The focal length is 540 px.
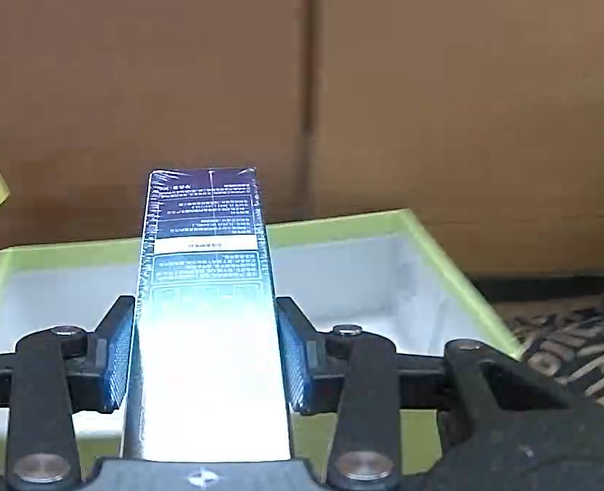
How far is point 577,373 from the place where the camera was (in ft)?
1.244

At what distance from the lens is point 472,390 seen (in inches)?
3.22

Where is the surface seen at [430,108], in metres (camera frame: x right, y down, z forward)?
(0.093, -0.094, 0.371)

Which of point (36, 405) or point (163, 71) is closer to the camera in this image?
point (36, 405)

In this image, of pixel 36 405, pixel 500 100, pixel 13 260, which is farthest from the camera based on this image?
pixel 500 100

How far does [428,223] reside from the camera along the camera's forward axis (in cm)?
41.9

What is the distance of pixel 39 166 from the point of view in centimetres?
34.9

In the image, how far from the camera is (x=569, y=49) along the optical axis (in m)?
0.362

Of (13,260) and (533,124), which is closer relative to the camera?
(13,260)

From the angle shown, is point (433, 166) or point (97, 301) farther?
point (433, 166)

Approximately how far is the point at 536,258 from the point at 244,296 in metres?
0.391

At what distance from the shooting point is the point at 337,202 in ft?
1.305

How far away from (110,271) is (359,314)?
19.0 cm

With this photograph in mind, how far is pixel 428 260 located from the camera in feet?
1.142

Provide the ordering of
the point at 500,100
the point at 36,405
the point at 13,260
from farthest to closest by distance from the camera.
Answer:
the point at 500,100
the point at 13,260
the point at 36,405

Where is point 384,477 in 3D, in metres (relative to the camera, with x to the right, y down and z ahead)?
(0.011, 0.027, 0.060)

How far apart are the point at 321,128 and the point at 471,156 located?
0.120m

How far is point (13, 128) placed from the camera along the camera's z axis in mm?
331

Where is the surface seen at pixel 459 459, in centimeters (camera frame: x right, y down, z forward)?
(2.0, 2.6, 6.1)

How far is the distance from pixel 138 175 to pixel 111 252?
0.194 ft

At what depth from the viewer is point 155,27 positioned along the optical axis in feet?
1.040

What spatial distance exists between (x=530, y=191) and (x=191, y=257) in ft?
1.158

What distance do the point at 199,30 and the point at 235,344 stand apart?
0.260 metres
